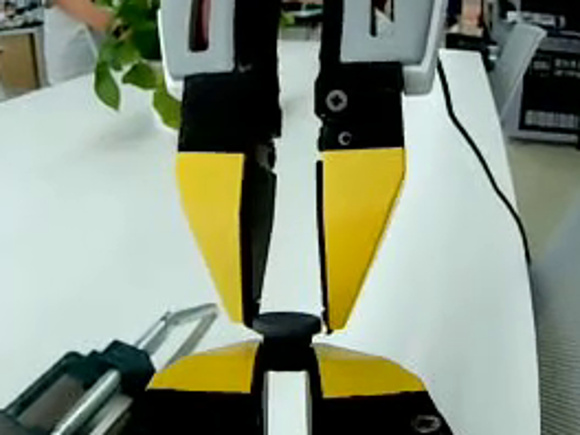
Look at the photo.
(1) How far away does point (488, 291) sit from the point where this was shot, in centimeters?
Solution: Approximately 38.9 cm.
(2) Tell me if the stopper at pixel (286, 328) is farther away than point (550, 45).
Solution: no
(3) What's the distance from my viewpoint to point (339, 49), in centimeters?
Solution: It's about 11.7 cm away.
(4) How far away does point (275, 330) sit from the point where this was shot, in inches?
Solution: The depth is 5.0 in.
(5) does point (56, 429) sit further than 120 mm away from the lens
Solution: yes
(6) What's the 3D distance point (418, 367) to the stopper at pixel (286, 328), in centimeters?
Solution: Somewhere around 22.5 cm.
